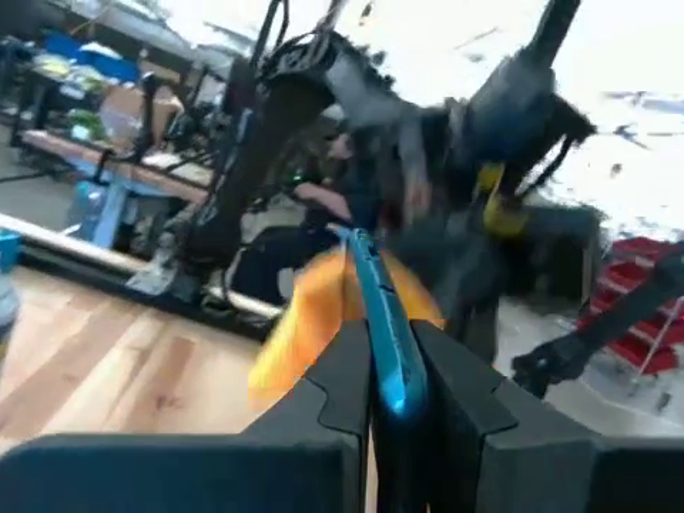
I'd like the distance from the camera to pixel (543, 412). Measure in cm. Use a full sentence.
In this image, the depth of pixel (543, 412) is roughly 6.3 cm.
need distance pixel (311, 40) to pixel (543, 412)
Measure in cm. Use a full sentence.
The segment joining pixel (311, 40) and pixel (543, 412) has a length of 48.1 cm.
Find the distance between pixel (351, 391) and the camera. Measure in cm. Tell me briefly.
Measured from the camera, pixel (351, 391) is 7.0 cm away.
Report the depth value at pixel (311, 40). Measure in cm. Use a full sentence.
Relative to the camera, pixel (311, 40) sits at a depth of 47.4 cm.
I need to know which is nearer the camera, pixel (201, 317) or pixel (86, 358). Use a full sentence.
Between pixel (201, 317) and pixel (86, 358), the one closer to the camera is pixel (86, 358).
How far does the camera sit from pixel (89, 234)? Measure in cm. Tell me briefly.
The camera depth at pixel (89, 234) is 234.2 cm.
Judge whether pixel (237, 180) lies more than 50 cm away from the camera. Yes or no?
yes
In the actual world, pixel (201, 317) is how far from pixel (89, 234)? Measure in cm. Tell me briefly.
From pixel (201, 317) to pixel (89, 234) it is 196.5 cm.
